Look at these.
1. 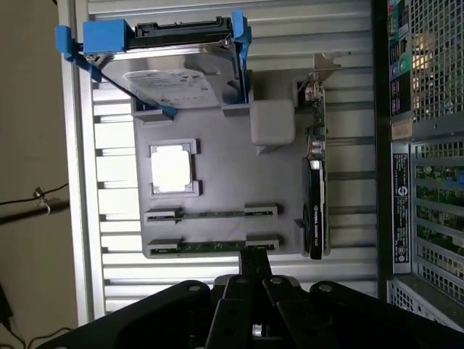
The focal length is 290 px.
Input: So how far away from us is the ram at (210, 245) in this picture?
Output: 318 mm.
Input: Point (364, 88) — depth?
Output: 318 mm.
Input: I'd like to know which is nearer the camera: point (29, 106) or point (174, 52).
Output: Point (174, 52).
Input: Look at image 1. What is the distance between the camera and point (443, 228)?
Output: 252 mm.
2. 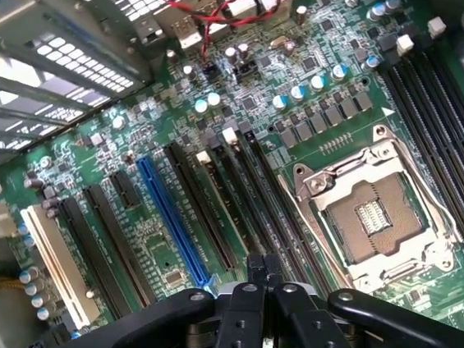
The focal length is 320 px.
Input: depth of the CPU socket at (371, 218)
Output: 204 mm.
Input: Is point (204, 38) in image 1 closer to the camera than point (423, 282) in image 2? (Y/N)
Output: Y.
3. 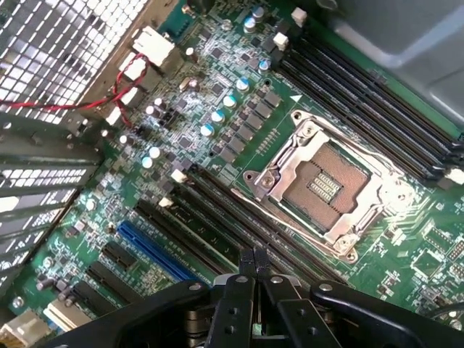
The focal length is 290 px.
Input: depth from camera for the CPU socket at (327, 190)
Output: 205 mm.
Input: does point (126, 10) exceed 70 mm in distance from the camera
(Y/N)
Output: Y.
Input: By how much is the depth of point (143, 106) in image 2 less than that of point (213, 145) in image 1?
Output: 106 mm.
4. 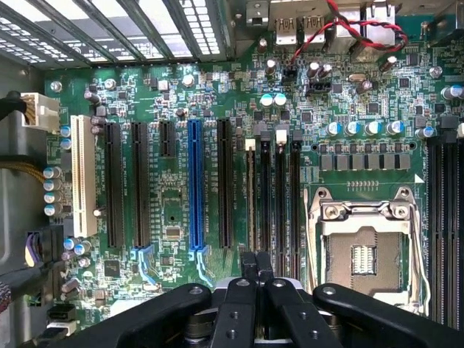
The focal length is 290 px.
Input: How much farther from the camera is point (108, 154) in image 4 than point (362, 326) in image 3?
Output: 116 mm.
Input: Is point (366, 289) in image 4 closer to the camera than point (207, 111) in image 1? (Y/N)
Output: Y.
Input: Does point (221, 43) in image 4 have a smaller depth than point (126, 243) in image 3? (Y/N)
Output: Y.
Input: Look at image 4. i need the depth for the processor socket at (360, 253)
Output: 200 mm.
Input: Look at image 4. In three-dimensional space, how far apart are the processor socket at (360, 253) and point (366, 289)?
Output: 25 mm.
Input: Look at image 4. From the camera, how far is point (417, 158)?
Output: 198 mm.
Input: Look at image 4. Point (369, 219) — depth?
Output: 193 mm.
